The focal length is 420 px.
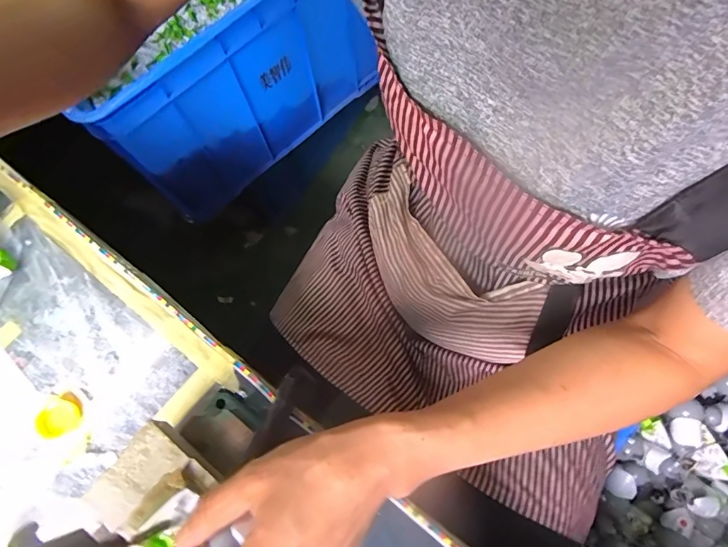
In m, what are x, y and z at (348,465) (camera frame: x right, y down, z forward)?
(-0.008, 0.099, 0.219)

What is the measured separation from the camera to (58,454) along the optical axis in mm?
323

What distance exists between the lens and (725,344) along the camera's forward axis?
254 mm

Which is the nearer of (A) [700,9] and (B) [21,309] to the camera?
(A) [700,9]

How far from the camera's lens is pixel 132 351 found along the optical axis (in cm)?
34.3

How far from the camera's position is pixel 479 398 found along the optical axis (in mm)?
264

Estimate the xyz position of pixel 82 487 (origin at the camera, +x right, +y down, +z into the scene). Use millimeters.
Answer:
(-210, 160, 317)

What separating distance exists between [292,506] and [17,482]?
25.6cm

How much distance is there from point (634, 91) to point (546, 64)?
3.7 centimetres

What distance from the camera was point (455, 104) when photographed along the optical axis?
23.2 cm

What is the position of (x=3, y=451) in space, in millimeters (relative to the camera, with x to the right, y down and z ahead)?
(-277, 137, 327)

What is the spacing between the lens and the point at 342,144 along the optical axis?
1.279 m

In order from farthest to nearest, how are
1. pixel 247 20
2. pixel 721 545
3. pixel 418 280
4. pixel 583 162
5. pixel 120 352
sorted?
pixel 247 20 > pixel 721 545 > pixel 418 280 > pixel 120 352 > pixel 583 162

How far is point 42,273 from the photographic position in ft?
1.221

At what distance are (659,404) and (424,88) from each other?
0.820 feet

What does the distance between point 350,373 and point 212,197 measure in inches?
21.24

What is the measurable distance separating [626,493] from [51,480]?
23.09 inches

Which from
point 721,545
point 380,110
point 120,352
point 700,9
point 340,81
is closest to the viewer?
point 700,9

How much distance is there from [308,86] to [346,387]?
1.988ft

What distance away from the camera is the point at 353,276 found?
0.499 m

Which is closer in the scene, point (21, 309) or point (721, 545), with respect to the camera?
point (21, 309)

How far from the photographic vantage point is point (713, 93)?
14.6 centimetres
